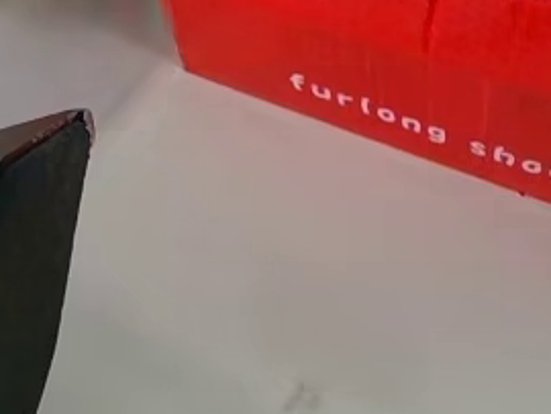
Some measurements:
### Camera-to-pixel [349, 133] range? Use cm.
approx. 27.7 centimetres

### Does pixel [458, 113] or pixel [156, 151] sit farther from the camera?
pixel [156, 151]

### What's the depth of pixel [198, 335] in this frame? Use cm.
approx. 24.5 centimetres

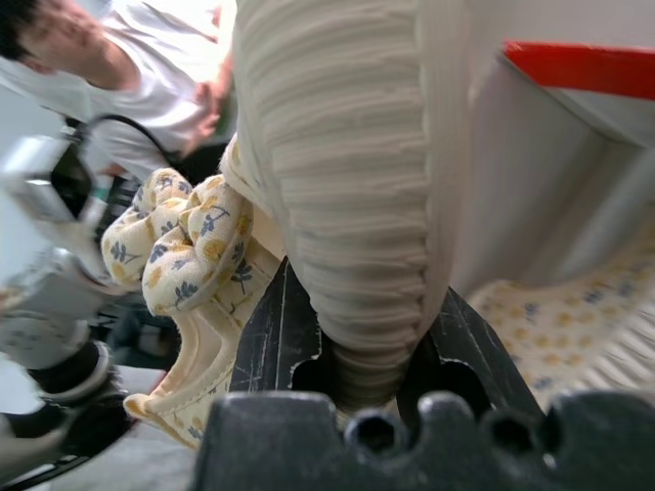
### Camera-to-pixel [81, 69] range? Use cm.
approx. 89.7 centimetres

### Does pixel [230, 205] or pixel [31, 467] sit farther from the camera?
pixel [31, 467]

### What's the depth of pixel [110, 383] in this frame? Use cm.
approx. 36.6 centimetres

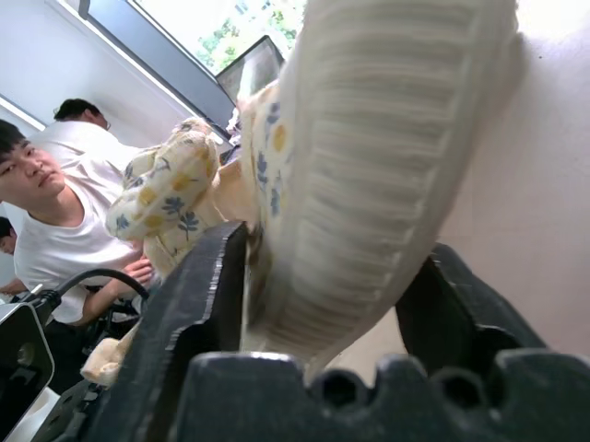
### Camera-to-pixel [292, 340] range? Use cm.
approx. 8.6 centimetres

### Does pixel [14, 159] or pixel [289, 297] sit farther from the camera?
pixel [14, 159]

### What's the depth of pixel [100, 160] in this frame? Use cm.
approx. 108.5 centimetres

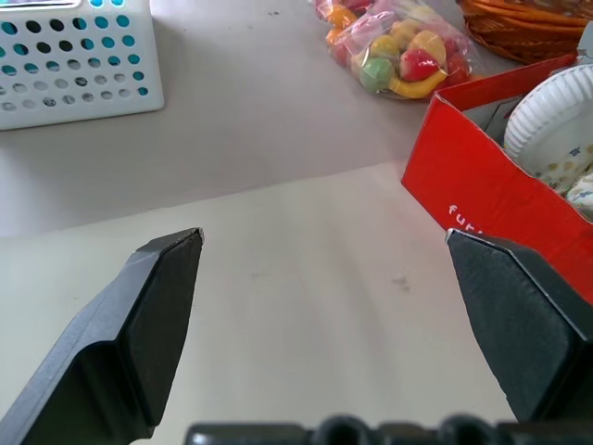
### Camera-to-pixel [118, 324] range? Use cm.
approx. 6.2 centimetres

### Does pixel [240, 15] or pixel [30, 386] sit farther from the camera?
pixel [240, 15]

### What's the depth of pixel [323, 186] in this frame? Use cm.
approx. 28.9 centimetres

